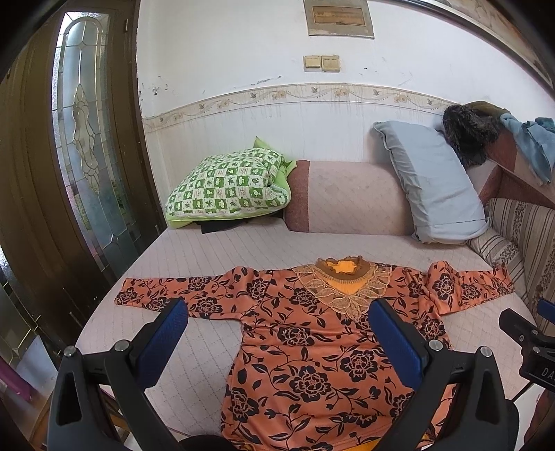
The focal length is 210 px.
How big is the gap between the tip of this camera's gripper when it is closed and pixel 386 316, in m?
0.068

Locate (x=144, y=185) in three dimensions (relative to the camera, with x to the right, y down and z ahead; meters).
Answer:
(-0.820, -0.312, 1.116)

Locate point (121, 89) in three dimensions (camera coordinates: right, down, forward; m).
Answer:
(-0.880, -0.834, 0.745)

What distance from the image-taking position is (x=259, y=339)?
40.5 centimetres

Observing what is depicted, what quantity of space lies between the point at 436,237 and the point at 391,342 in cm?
71.4

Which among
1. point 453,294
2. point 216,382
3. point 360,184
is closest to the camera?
point 216,382

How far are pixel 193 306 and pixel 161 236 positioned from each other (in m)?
0.492

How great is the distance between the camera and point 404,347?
67mm

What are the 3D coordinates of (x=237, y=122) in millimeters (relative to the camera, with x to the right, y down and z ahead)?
(-208, -602, 1008)

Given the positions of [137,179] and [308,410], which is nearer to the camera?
[308,410]

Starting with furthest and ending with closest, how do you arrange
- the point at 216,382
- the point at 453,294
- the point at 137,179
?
the point at 137,179 → the point at 453,294 → the point at 216,382

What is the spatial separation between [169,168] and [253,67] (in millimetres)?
811

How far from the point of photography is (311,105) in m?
0.907

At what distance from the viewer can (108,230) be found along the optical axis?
2.839 ft

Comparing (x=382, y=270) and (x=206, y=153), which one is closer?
(x=382, y=270)

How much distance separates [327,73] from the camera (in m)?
0.804

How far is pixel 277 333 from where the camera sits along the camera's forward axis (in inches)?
16.48

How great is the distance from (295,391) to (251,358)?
0.106 m

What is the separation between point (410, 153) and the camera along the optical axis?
68.3cm

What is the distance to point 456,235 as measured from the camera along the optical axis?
57.2 centimetres

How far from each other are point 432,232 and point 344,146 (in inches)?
24.12

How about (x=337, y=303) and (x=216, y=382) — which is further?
(x=337, y=303)

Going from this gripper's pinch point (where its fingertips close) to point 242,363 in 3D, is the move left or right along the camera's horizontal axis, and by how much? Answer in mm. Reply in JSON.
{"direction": "left", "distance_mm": 62}

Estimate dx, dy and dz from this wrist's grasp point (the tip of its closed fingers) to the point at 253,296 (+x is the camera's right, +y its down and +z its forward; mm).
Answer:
(-58, 117, 389)

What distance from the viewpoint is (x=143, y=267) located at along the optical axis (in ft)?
2.193

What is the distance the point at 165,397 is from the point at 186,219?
664 millimetres

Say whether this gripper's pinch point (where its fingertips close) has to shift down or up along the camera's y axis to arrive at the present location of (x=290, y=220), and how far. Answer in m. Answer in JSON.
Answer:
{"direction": "up", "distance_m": 0.100}
